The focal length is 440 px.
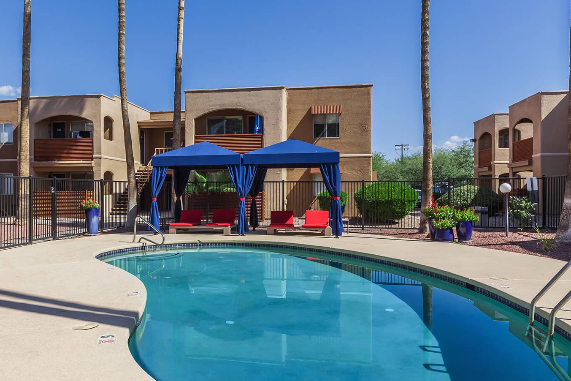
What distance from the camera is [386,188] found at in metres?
20.2

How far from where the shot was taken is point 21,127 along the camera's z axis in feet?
48.5

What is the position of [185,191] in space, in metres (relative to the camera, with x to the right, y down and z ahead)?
(-5.44, 0.09, 22.85)

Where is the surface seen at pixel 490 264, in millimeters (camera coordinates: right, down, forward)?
(4075, 1526, 9970)

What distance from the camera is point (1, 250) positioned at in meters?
10.2

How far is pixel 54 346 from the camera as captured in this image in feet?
13.0

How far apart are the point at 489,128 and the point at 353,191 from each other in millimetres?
19175

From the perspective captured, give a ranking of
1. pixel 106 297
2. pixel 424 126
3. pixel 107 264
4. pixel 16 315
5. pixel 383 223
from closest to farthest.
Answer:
pixel 16 315 < pixel 106 297 < pixel 107 264 < pixel 424 126 < pixel 383 223

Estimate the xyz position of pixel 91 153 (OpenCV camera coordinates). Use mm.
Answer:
(-11238, -2095, 23769)

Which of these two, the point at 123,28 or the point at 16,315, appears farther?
the point at 123,28

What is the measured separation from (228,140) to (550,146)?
17.4 metres

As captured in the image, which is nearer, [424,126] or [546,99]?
[424,126]

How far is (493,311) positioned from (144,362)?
5233 mm

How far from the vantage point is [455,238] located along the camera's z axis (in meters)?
14.8

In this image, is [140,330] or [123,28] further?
[123,28]

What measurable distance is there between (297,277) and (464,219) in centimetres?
701

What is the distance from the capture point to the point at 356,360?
513 cm

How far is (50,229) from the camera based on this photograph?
15.3 metres

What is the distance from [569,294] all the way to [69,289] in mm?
6276

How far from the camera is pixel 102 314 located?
16.7 ft

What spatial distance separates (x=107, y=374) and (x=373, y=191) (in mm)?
17609

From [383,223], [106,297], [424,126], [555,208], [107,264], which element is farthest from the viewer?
[555,208]

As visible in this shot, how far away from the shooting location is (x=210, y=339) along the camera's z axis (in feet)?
18.1
